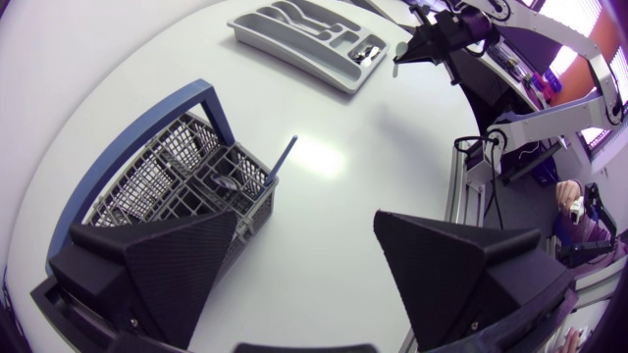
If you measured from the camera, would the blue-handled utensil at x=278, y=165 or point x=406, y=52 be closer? the blue-handled utensil at x=278, y=165
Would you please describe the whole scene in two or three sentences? Two black gripper fingers are in the foreground, above a white table with a grey lattice basket with a blue handle on the left and a grey compartment tray near the top. A white robot arm with a black gripper reaches in from the upper right, holding a small pale utensil. A person's hand and part of a room with windows can be seen at the right edge.
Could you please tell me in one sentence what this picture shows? A gripper's wrist camera looks over a white table holding a grey cutlery basket with a blue handle and a grey cutlery tray, while another robot arm holds a small pale utensil.
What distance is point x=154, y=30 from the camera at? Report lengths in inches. 19.4 inches
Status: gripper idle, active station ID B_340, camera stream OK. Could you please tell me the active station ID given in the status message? The active station ID is B_340.
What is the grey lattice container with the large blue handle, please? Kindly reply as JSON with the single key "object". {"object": "cutlery basket"}
